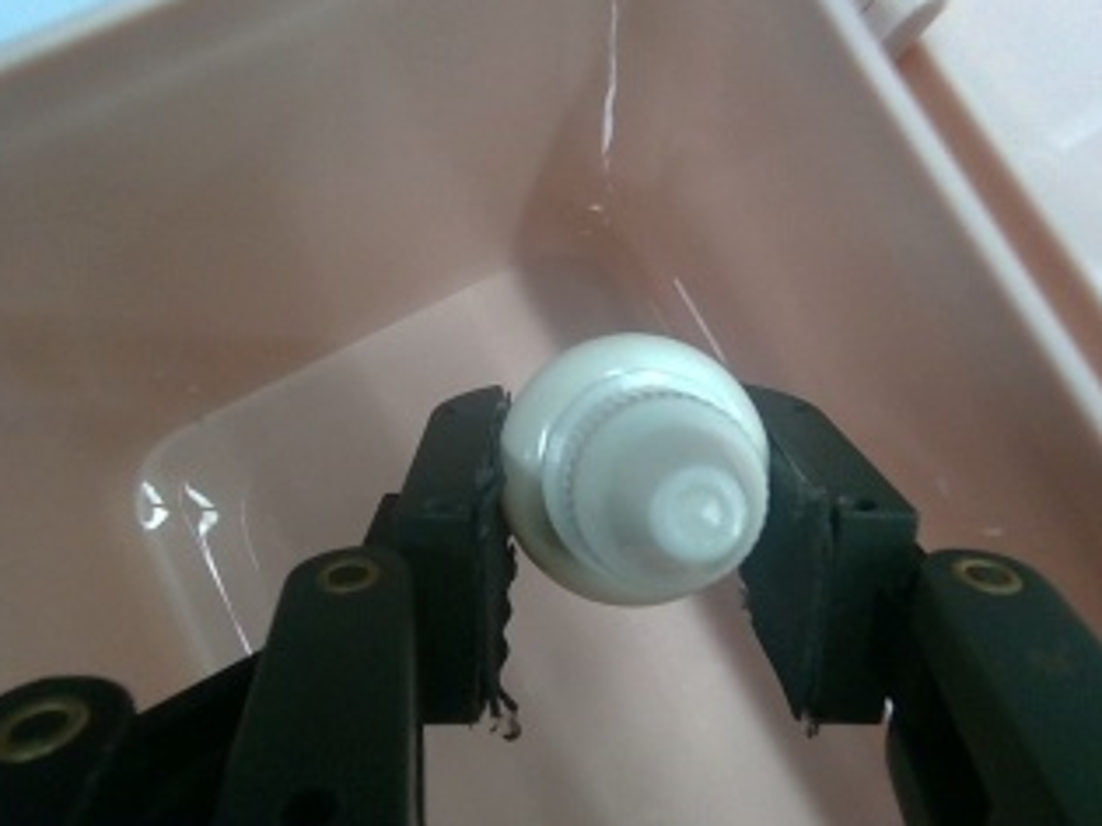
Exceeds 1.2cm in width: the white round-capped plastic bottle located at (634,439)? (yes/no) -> yes
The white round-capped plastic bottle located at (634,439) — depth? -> Close to 7.9cm.
